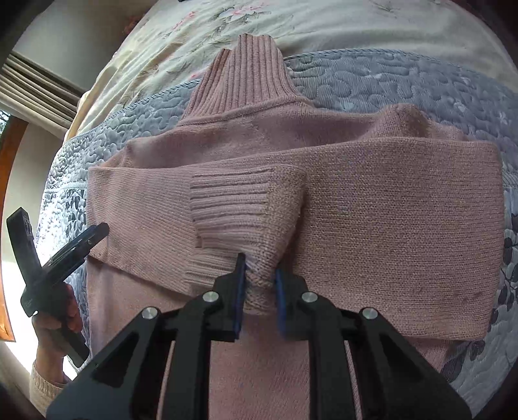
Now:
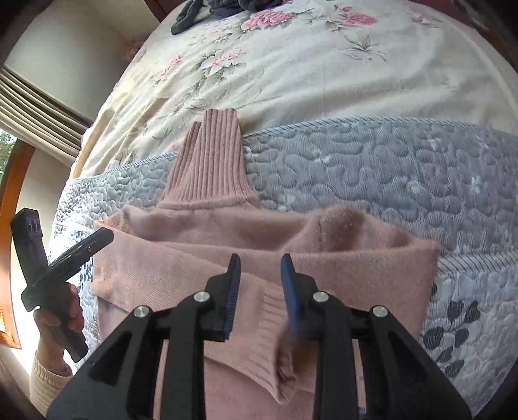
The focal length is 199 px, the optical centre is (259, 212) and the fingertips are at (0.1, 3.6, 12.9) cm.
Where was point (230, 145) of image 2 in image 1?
[272, 59]
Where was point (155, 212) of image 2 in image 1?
[172, 131]
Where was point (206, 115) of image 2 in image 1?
[240, 38]
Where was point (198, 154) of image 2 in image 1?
[232, 70]
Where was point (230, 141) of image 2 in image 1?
[272, 56]
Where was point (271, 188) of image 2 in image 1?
[324, 96]
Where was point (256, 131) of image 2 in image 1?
[296, 54]
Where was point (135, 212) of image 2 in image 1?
[142, 141]
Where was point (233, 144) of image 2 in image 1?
[275, 58]
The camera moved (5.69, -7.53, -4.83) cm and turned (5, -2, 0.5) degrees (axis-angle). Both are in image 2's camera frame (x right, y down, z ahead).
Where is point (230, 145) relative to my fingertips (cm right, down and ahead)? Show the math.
Same point in image 1: (272, 59)
Lens distortion: too large to triangulate
Estimated depth ≈ 24.1 cm
Right of the camera ≈ -3.7 cm
Down from the camera ≈ -8.4 cm
From the fingertips = (right, down, depth) - fingertips = (-3.7, -8.4, 24.1) - (0.1, 3.6, 12.9) = (-3.8, -12.0, 11.2) cm
If I closed now, would that point be between the fingertips? no
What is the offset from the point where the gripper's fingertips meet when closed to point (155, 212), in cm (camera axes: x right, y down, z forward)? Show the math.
Same point in image 1: (172, 131)
Lens distortion: too large to triangulate
Estimated depth ≈ 25.8 cm
Right of the camera ≈ -15.0 cm
Down from the camera ≈ 0.0 cm
From the fingertips = (right, down, depth) - fingertips = (-15.0, 0.0, 25.8) - (0.1, 3.6, 12.9) = (-15.1, -3.6, 12.9) cm
If I closed now, would that point be between the fingertips? no
